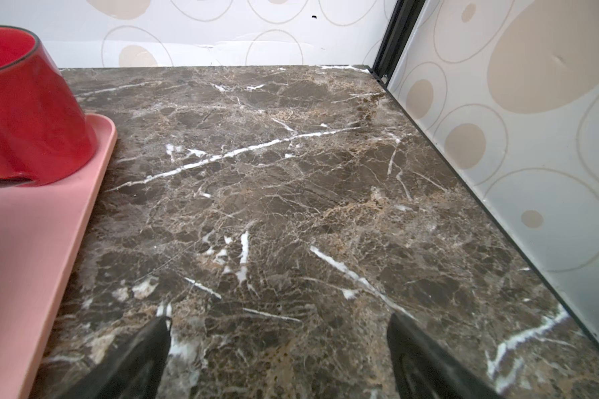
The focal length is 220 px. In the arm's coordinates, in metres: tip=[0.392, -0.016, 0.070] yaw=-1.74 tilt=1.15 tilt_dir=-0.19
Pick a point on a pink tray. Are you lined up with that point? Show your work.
Pink tray: at (21, 227)
Where the gripper would land if lowered straight down: (270, 348)
Error right in the picture: about -0.192 m
Error up in the picture: about 0.073 m
Picture right, in the arm's axes = (cos(yaw), sin(yaw)) = (cos(-1.74), sin(-1.74)) = (-0.168, -0.986)
Picture up, in the arm's axes = (-sin(yaw), cos(yaw)) = (0.986, -0.168)
Move = error right * picture right + error up * picture up = -0.192 * (-0.168, -0.986) + 0.073 * (0.986, -0.168) = (0.104, 0.177) m
Goal = tip + move = (0.392, -0.016) + (0.104, 0.177) = (0.496, 0.161) m
Length of the move = sqrt(0.104^2 + 0.177^2) = 0.205 m
Lined up (within 0.02 m)? 0.205 >= 0.02, so no
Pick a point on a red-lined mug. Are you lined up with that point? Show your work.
Red-lined mug: at (27, 139)
Where the gripper would land if lowered straight down: (270, 348)
Error right in the picture: about -0.182 m
Error up in the picture: about 0.116 m
Picture right, in the arm's axes = (cos(yaw), sin(yaw)) = (cos(-1.74), sin(-1.74)) = (-0.168, -0.986)
Picture up, in the arm's axes = (-sin(yaw), cos(yaw)) = (0.986, -0.168)
Move = error right * picture right + error up * picture up = -0.182 * (-0.168, -0.986) + 0.116 * (0.986, -0.168) = (0.145, 0.160) m
Goal = tip + move = (0.392, -0.016) + (0.145, 0.160) = (0.537, 0.144) m
Length of the move = sqrt(0.145^2 + 0.160^2) = 0.216 m
Lined up (within 0.02 m)? 0.216 >= 0.02, so no
